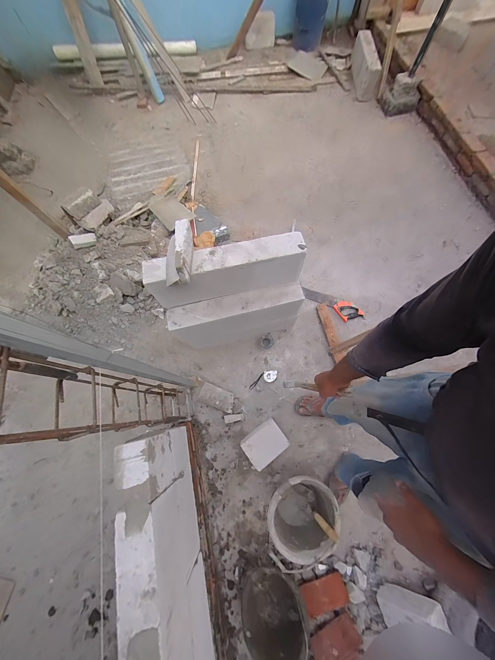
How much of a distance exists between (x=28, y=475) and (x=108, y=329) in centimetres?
82.9

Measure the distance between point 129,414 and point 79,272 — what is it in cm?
86.6

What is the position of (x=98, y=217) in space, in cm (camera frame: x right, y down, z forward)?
(-91.7, -69.1, 137.9)

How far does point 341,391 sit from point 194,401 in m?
0.850

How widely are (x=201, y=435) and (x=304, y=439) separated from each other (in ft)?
1.785

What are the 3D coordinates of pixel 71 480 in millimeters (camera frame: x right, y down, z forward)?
(-916, 781, 1166)

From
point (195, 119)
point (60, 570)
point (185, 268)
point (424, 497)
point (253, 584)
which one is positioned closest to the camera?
point (424, 497)

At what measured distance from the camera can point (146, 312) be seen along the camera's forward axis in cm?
140.0

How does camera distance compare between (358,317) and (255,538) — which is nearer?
(255,538)

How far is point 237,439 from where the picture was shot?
119.6 cm

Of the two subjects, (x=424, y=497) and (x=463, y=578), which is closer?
(x=463, y=578)

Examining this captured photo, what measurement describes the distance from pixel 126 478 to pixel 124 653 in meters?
0.353

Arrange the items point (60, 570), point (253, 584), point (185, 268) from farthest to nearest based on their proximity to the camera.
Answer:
point (60, 570)
point (253, 584)
point (185, 268)

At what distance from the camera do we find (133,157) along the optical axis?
193.2 centimetres

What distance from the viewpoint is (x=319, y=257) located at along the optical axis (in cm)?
151.2

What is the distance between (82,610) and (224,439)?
35.66 inches

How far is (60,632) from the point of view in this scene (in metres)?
0.954

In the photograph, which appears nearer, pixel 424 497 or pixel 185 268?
pixel 424 497

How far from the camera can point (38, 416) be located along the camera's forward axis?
126.1 cm

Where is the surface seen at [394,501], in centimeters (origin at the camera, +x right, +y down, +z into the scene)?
(29.7, 34.8, 45.4)

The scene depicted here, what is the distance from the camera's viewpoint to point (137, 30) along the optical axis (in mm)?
1661

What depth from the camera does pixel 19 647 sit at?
36.91 inches

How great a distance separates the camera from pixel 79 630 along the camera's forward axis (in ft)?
3.126
